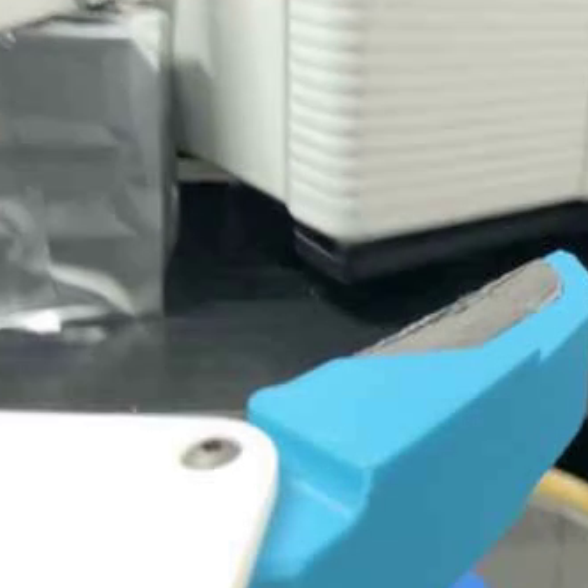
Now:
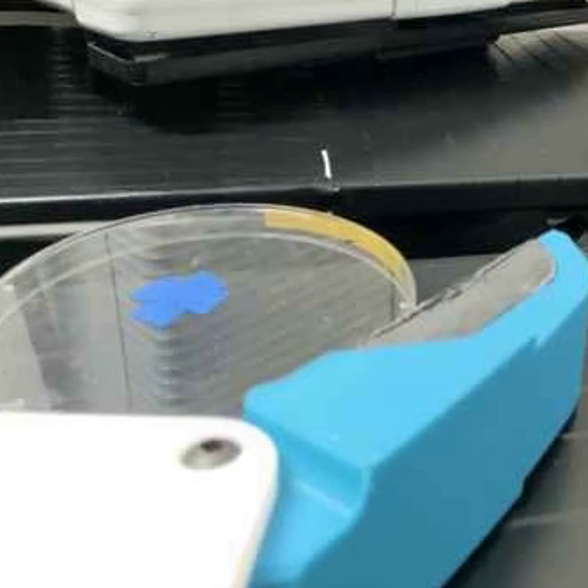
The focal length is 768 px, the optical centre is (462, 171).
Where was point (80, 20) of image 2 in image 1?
[293, 213]
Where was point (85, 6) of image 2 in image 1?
[301, 203]
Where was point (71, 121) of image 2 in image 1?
[273, 306]
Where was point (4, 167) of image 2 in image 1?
[220, 368]
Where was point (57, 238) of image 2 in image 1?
hidden
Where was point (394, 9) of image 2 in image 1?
[582, 190]
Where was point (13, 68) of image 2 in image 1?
[208, 234]
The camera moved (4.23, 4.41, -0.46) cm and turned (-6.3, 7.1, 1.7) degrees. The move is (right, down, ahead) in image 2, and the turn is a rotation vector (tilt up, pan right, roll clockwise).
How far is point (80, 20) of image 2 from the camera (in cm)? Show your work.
Match in image 1: (293, 213)
Lens distortion: small
With the camera's turn undone = (293, 213) rotated by (6.3, -7.1, -1.7) degrees = (190, 135)
Shift in y = 135 - 20 = 115 px
Pixels from centre = 135 - 171 = -36 px
Depth = (focal length * move down - pixels from centre * move ahead) / shift = (768 * 4.41 - (-36) * (-0.46)) / 115 = (3386.88 - 16.56) / 115 = 3370.32 / 115 = 29.3 cm
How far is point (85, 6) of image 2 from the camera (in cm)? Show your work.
Match in image 1: (301, 203)
Lens distortion: small
With the camera's turn undone = (301, 203) rotated by (6.3, -7.1, -1.7) degrees = (198, 124)
Shift in y = 124 - 6 = 118 px
Pixels from centre = 124 - 171 = -47 px
Depth = (focal length * move down - pixels from centre * move ahead) / shift = (768 * 4.41 - (-47) * (-0.46)) / 118 = (3386.88 - 21.62) / 118 = 3365.26 / 118 = 28.5 cm
